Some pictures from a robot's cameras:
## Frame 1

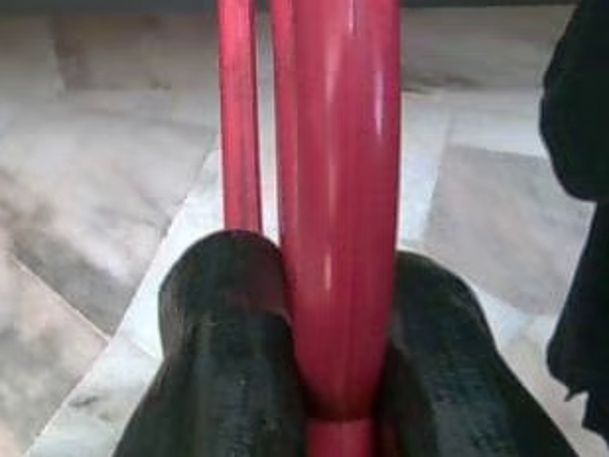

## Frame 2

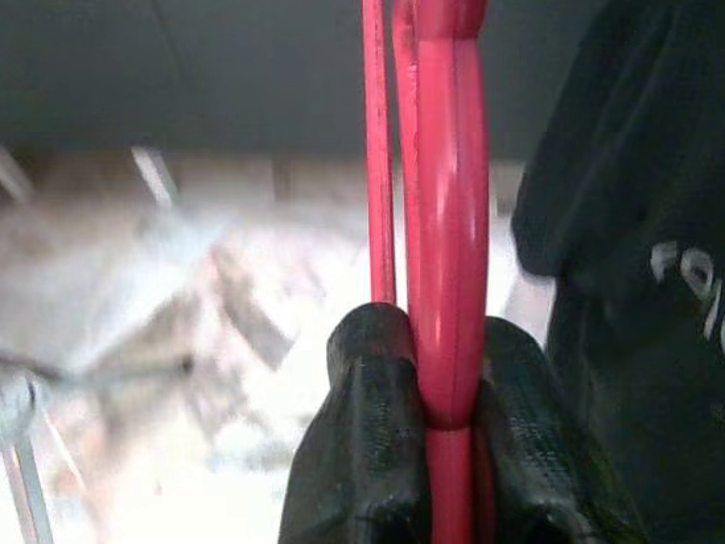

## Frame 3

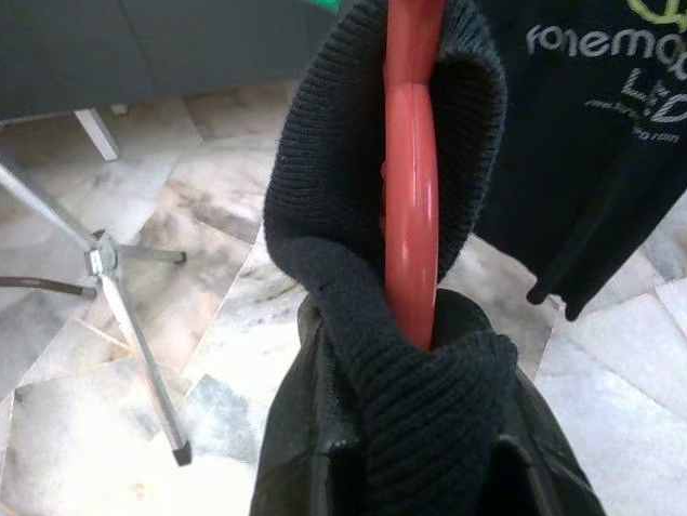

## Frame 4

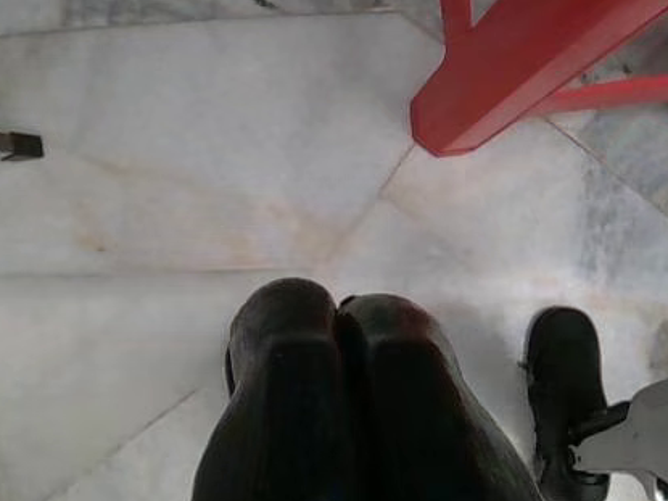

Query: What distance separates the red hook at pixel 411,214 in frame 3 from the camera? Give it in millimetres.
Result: 67
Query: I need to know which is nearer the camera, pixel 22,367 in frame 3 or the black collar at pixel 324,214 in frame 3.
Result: black collar at pixel 324,214 in frame 3
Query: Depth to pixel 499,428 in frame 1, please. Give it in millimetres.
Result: 65
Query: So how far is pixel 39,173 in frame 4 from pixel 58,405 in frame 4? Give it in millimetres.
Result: 227
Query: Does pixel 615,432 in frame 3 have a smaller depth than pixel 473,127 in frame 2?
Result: no
